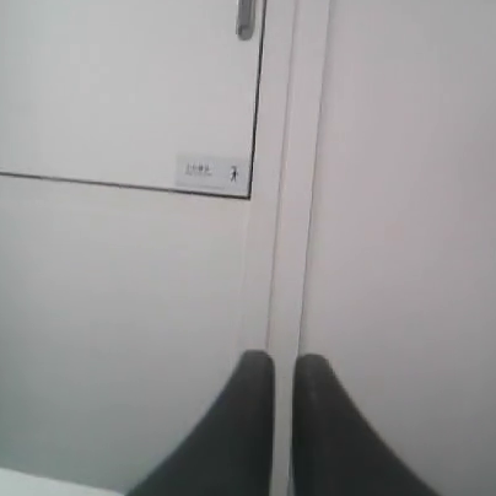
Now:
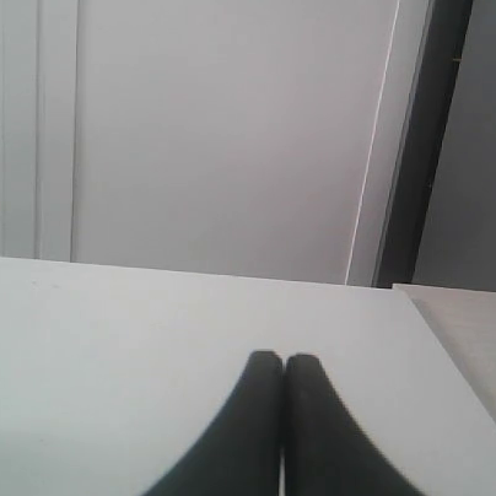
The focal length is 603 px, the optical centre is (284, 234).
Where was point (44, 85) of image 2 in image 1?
[284, 325]
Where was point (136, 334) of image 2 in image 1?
out of view
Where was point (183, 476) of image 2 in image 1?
on the gripper
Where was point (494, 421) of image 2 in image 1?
out of view
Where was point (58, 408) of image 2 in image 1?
out of view
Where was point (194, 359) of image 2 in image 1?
out of view
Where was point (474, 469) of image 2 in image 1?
out of view
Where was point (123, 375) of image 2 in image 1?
out of view
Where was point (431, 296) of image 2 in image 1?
out of view
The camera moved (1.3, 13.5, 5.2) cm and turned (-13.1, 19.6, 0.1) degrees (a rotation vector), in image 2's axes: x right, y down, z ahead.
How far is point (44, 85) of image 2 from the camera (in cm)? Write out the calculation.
Same point in image 1: (284, 325)
Lens distortion: small
With the camera's turn undone = (284, 325) rotated by (13.1, -19.6, -0.1) degrees = (69, 186)
Disparity in y = 186 - 85 = 101 px
Pixels from centre = 186 - 234 = -48 px
Depth = (focal length * move down - pixels from centre * move ahead) / disparity = (603 * 13.5 - (-48) * 5.2) / 101 = (8140.5 - (-249.6)) / 101 = 8390.1 / 101 = 83.1 cm
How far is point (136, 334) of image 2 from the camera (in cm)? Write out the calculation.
Same point in image 1: out of view, so can't triangulate
Depth ~ 55.5 cm
